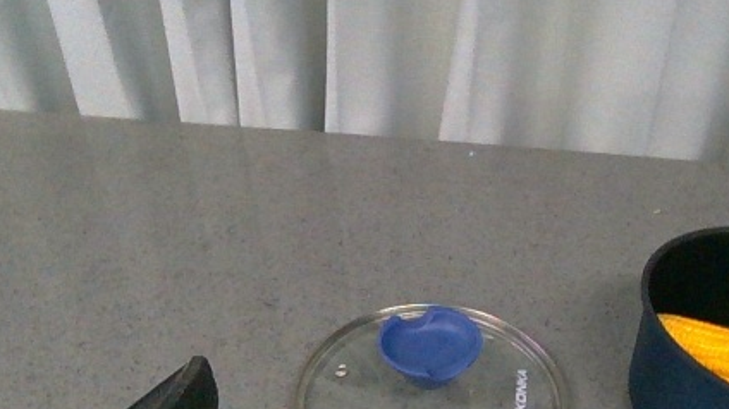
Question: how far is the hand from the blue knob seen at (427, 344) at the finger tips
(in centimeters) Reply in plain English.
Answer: Around 29.9 cm, I'd say.

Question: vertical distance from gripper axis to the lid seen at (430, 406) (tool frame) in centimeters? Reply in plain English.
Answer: Target offset 22.9 cm down.

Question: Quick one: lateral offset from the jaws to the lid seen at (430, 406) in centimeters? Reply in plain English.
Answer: Something like 0.3 cm left.

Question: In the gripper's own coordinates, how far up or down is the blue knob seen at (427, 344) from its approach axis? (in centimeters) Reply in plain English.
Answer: Shift 18.1 cm down.

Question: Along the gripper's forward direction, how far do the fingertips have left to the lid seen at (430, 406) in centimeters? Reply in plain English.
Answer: Looks like 23.8 cm.

